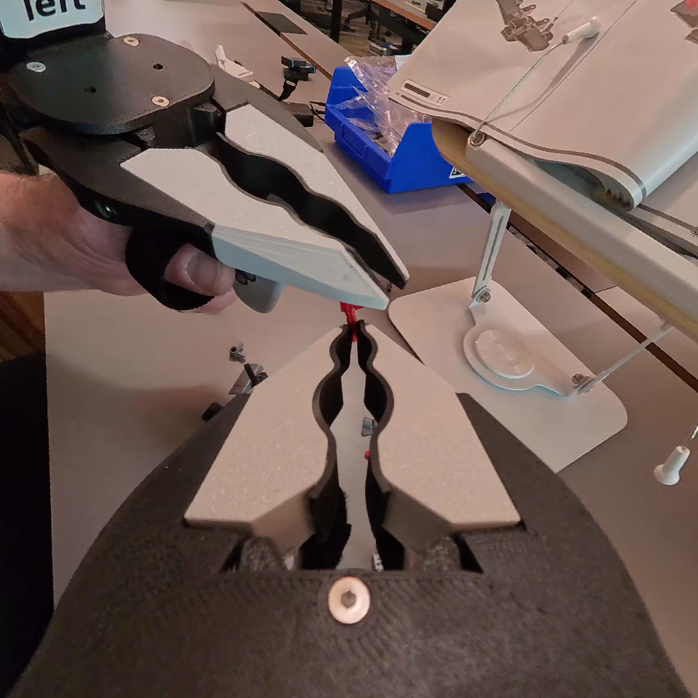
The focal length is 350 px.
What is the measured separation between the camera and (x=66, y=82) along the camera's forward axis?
0.429ft

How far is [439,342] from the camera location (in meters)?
0.361

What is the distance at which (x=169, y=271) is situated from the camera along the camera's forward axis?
0.143 metres

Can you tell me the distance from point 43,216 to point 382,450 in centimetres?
18.9

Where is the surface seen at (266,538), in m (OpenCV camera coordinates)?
(-0.014, 0.033, 0.059)

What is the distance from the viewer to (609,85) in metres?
0.204

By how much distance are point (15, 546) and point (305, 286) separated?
24.5 centimetres

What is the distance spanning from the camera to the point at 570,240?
224 millimetres

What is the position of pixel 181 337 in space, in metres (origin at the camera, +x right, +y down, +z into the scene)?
(-0.154, -0.010, 0.323)

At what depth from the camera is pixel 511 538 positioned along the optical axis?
0.060 meters

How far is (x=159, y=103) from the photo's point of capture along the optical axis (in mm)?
136

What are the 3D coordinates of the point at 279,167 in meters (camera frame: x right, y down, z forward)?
(-0.027, -0.071, 0.141)

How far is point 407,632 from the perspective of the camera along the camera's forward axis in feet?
0.147

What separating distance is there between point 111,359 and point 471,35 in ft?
1.288

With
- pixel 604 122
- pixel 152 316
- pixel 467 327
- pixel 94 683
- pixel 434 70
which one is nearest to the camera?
pixel 94 683

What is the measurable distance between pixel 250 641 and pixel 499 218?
325 millimetres

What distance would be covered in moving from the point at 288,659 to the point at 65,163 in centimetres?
15.1

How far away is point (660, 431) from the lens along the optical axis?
0.334 meters

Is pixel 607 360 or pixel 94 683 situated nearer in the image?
pixel 94 683

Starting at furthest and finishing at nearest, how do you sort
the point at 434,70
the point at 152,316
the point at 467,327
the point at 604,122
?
the point at 467,327 → the point at 152,316 → the point at 434,70 → the point at 604,122

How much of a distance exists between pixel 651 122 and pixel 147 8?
141.3 cm

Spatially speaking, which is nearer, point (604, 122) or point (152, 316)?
point (604, 122)

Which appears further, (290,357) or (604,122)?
(290,357)
